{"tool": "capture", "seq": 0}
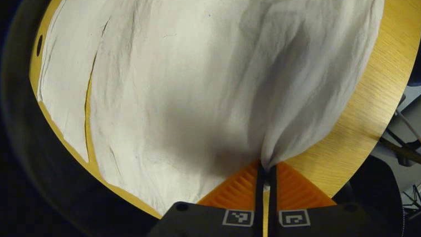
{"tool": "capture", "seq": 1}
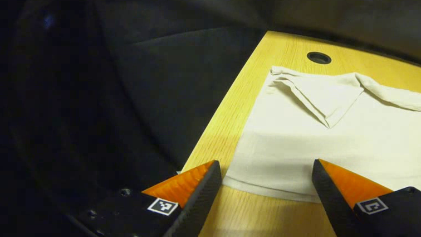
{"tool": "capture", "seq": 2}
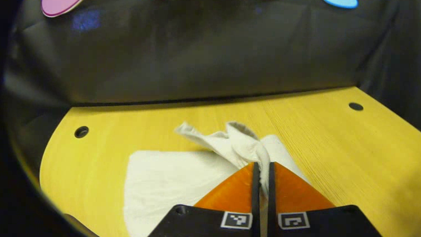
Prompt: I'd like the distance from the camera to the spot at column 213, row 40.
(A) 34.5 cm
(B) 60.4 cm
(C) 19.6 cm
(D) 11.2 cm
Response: A

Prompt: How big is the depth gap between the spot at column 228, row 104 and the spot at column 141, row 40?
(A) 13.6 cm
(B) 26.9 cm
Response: A

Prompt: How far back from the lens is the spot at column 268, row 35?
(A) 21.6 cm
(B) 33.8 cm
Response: B

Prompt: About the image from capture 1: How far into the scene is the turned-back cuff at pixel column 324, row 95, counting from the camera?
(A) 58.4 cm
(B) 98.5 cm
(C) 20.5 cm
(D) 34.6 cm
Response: C

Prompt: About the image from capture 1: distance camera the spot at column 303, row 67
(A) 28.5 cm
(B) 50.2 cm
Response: A

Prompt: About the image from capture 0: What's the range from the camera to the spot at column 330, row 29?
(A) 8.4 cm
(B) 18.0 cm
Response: A

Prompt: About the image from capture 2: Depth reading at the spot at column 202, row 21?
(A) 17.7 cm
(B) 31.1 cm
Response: B

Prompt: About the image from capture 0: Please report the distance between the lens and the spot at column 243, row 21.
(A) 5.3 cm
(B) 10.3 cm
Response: B

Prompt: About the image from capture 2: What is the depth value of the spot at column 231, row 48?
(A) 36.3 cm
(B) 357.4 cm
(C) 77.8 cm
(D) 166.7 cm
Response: A

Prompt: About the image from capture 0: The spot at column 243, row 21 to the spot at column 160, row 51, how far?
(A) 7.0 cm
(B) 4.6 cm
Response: A

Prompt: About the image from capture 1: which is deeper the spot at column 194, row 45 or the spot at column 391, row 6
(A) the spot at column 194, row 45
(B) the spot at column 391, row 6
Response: A

